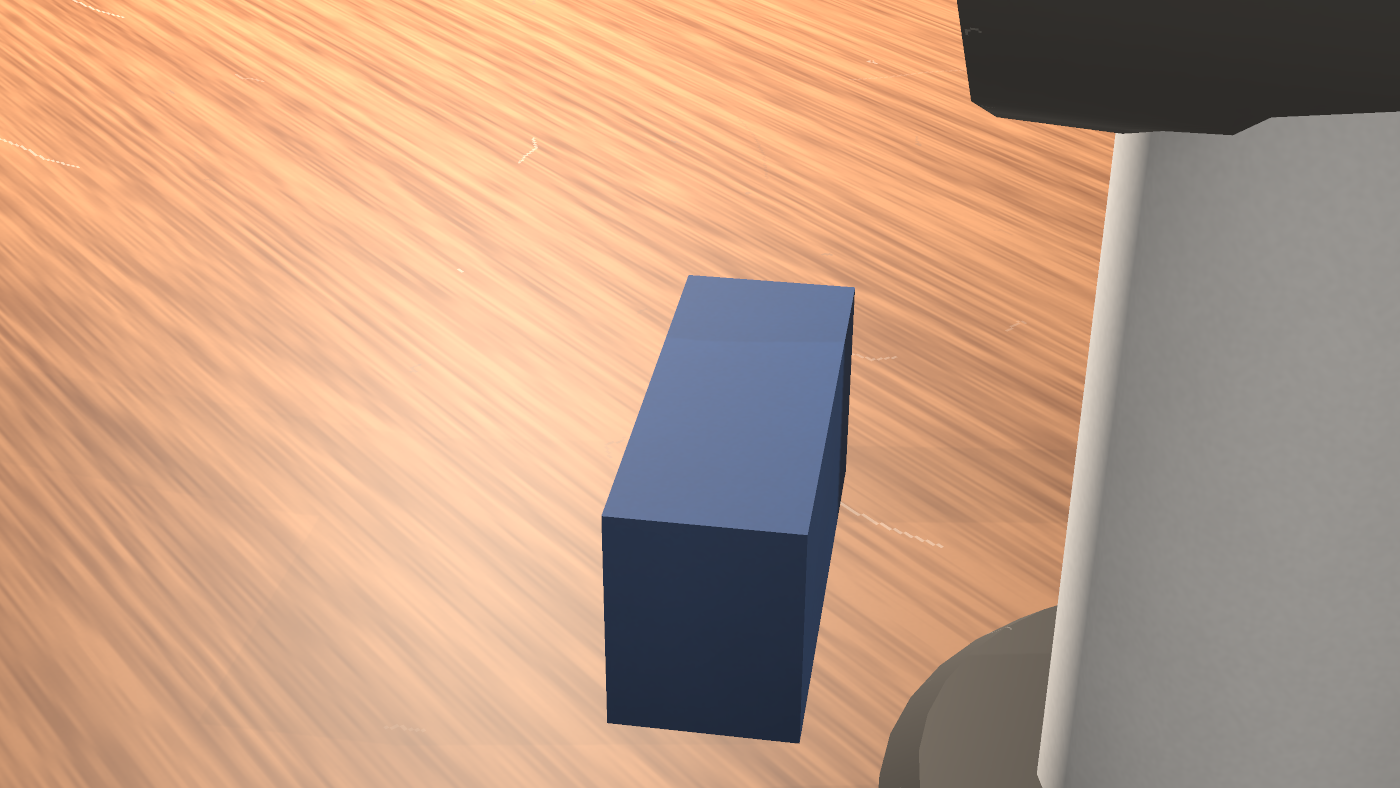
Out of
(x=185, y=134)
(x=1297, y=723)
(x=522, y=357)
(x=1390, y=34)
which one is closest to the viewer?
(x=1390, y=34)

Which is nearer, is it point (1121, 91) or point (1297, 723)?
point (1121, 91)

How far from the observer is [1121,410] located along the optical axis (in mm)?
165

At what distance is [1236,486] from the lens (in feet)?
0.512

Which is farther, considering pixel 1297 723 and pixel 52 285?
pixel 52 285

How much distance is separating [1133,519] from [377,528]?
6.28 inches

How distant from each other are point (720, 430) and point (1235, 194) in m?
0.121

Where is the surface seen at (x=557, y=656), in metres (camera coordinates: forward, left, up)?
(0.271, 0.020, -0.038)

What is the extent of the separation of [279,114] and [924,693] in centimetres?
28.3

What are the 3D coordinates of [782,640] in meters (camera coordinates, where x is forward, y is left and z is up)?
(0.247, -0.011, -0.032)

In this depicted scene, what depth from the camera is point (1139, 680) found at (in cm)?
17.2

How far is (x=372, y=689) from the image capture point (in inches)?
10.42

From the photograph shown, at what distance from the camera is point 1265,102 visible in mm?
139

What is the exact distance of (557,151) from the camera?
0.429 meters

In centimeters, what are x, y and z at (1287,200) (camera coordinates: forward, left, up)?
(14.3, -4.4, 1.5)

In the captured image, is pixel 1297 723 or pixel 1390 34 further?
pixel 1297 723

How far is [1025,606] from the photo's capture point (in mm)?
282

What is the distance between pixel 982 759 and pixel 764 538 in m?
0.049

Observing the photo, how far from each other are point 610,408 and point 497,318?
0.040m

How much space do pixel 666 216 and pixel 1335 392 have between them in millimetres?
260

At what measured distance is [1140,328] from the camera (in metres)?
0.159

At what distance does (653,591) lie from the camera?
0.246 metres

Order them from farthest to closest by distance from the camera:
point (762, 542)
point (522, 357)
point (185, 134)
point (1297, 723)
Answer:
1. point (185, 134)
2. point (522, 357)
3. point (762, 542)
4. point (1297, 723)
